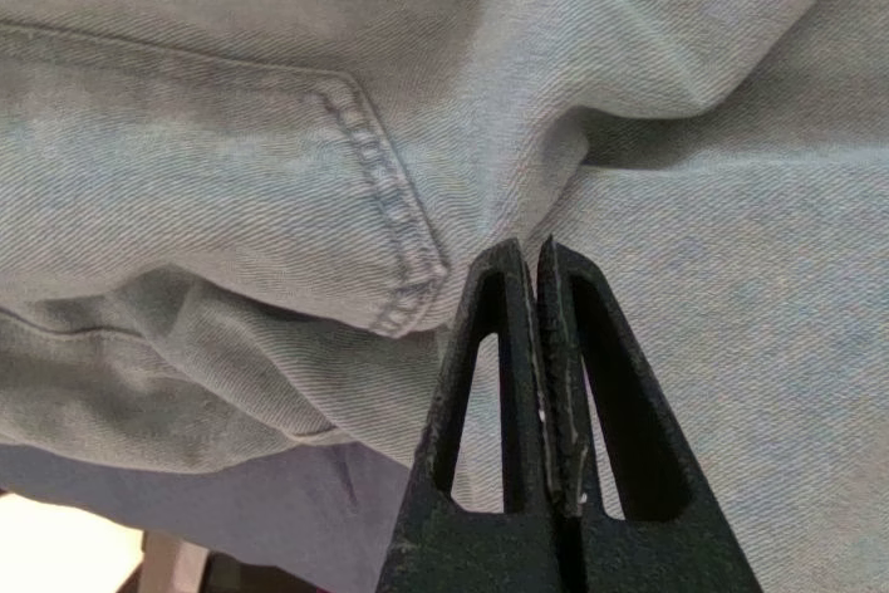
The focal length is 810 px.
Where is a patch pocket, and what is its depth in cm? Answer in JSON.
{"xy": [108, 161], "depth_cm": 22.6}
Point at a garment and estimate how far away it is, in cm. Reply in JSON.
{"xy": [844, 73], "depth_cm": 19.7}
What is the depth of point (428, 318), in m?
0.216
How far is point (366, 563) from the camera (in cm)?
27.1
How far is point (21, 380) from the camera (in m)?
0.283
